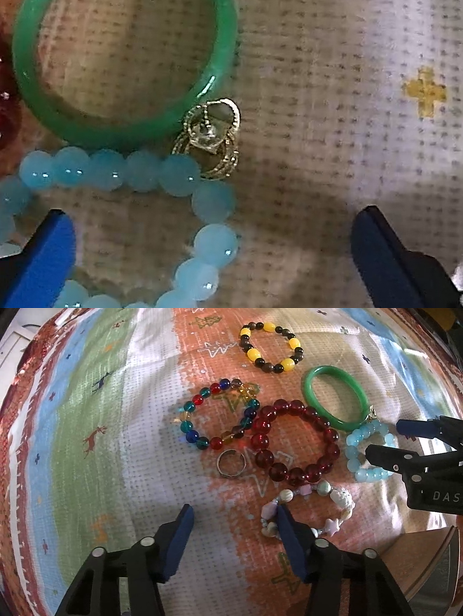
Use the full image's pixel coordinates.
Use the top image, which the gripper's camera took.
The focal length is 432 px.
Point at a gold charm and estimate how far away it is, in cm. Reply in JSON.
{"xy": [212, 138], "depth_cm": 11.9}
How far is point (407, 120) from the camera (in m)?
0.12
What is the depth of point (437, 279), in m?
0.08
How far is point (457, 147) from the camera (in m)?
0.11
